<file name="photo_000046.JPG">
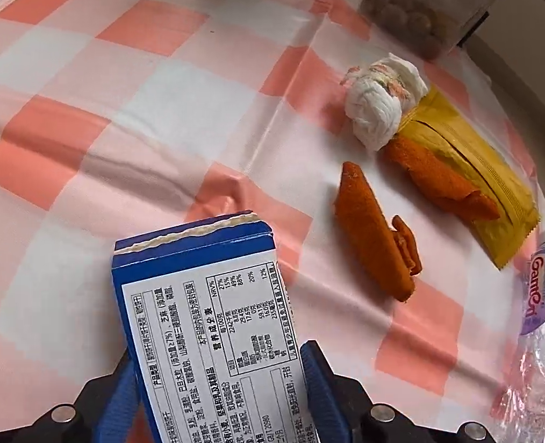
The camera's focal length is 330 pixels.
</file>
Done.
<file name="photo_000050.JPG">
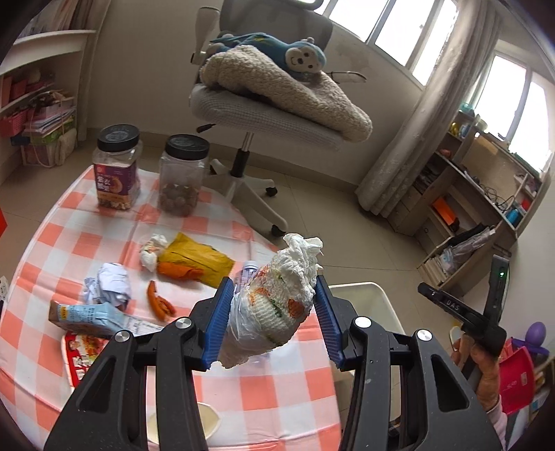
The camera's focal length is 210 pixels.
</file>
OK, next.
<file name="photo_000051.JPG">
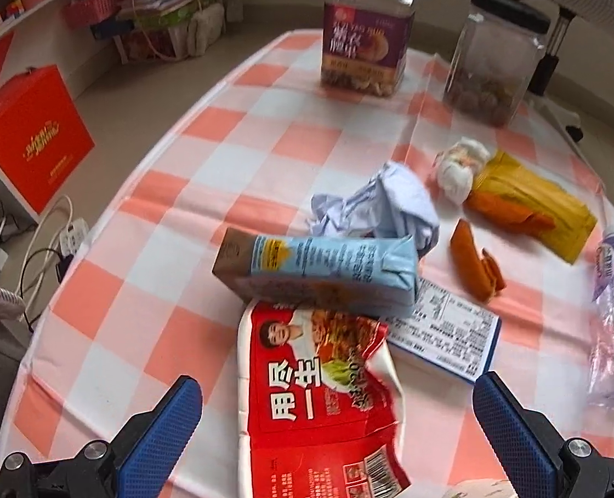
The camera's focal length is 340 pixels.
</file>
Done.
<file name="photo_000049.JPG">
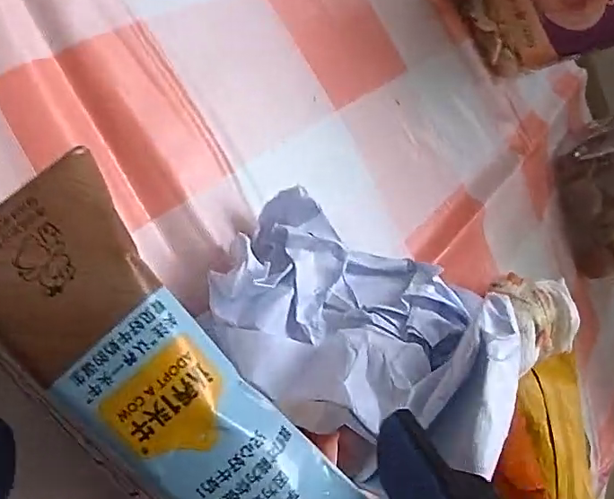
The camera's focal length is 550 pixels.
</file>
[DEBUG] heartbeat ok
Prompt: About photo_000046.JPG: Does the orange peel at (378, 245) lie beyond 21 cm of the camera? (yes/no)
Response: No

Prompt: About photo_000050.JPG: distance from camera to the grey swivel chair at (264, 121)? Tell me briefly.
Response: Approximately 45.3 cm.

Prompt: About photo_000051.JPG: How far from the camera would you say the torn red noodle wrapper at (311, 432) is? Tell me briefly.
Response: I'd estimate 15.7 cm.

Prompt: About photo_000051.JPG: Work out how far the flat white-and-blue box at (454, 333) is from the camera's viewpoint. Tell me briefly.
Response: Its depth is about 20.3 cm.

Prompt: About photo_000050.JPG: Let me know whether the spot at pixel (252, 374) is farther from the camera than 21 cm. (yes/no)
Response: Yes

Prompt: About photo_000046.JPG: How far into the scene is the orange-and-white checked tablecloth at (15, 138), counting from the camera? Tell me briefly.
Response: The depth is 12.9 cm.

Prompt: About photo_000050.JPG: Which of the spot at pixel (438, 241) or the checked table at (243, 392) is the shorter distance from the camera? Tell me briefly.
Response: Pretty sure it's the checked table at (243, 392).

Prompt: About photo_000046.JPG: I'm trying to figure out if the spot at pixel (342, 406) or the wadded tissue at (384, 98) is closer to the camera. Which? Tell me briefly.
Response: The spot at pixel (342, 406) is closer to the camera.

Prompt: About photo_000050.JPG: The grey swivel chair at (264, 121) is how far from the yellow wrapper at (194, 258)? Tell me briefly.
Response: I get 33.8 cm.

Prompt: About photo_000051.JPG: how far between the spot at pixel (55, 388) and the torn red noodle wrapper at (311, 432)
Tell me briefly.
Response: It comes to 21.4 cm.

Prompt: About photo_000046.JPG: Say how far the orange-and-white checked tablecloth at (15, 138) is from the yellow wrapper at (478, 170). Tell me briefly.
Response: Around 27.5 cm.

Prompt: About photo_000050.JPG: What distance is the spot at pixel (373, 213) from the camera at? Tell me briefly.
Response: Estimated at 142.7 cm.

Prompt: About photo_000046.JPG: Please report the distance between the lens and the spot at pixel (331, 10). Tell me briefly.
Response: 24.1 cm.

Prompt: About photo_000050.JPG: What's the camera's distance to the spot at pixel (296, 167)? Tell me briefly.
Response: Depth: 141.0 cm.

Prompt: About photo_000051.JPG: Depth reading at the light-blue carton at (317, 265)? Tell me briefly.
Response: About 17.7 cm from the camera.

